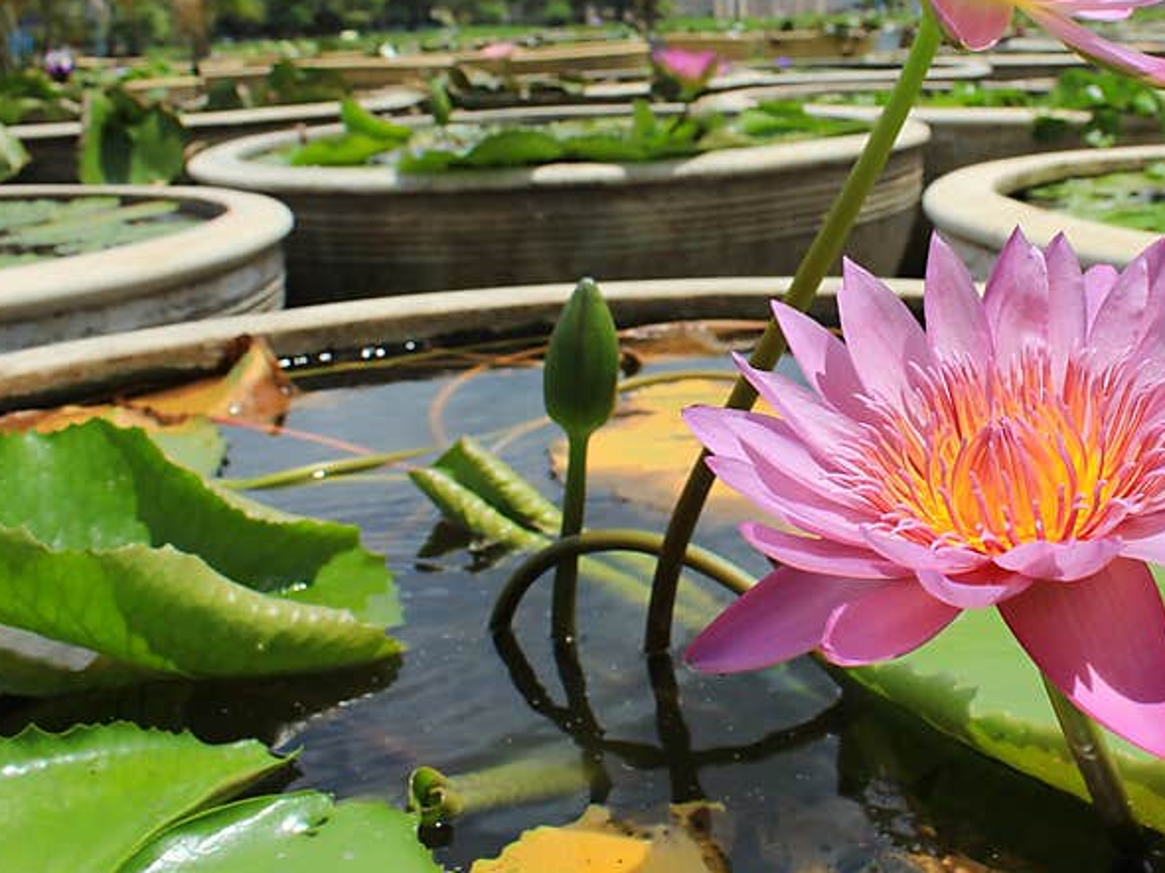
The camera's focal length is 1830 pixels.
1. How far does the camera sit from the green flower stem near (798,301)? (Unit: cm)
Around 43.5cm.
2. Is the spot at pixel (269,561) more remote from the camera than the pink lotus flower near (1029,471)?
yes
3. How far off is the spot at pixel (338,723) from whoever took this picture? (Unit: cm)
The camera is 50.2cm from the spot at pixel (338,723).
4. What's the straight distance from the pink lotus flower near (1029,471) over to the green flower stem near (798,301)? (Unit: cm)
roughly 11.3cm
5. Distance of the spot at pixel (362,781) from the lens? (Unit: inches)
18.6in, roughly.
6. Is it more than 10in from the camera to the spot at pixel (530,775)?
yes
